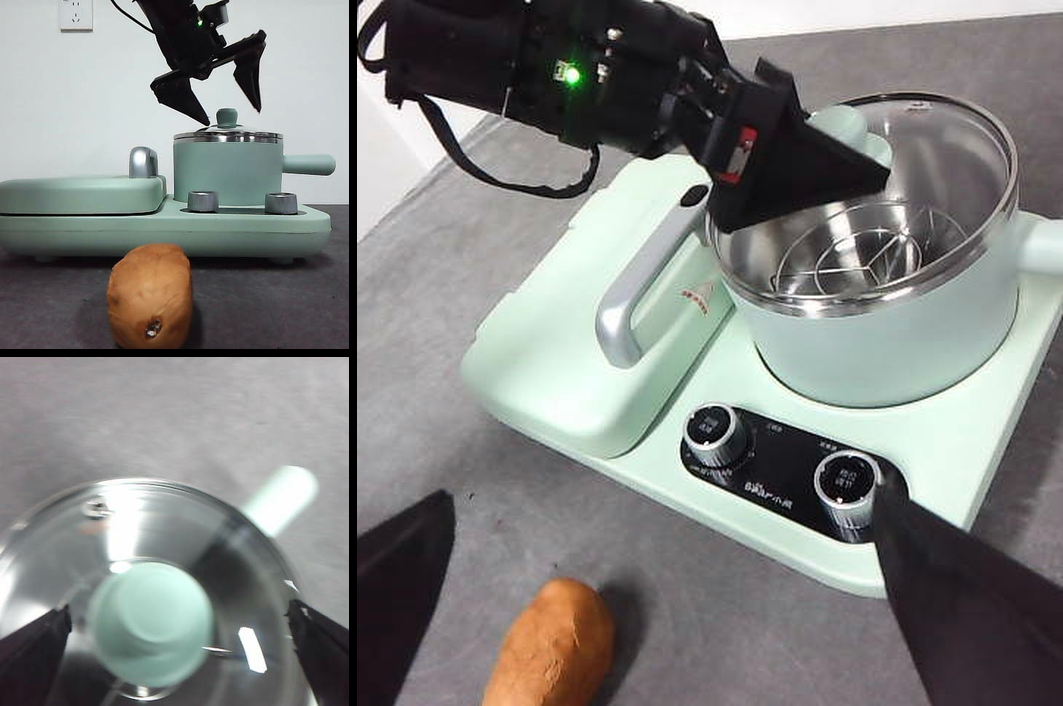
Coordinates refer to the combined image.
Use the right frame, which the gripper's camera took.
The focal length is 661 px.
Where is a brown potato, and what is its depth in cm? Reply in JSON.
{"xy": [551, 648], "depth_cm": 36.1}
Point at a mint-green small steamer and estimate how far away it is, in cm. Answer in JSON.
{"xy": [886, 331], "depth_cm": 31.5}
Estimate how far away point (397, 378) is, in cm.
67.0
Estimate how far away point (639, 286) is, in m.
0.403
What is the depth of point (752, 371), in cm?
41.4
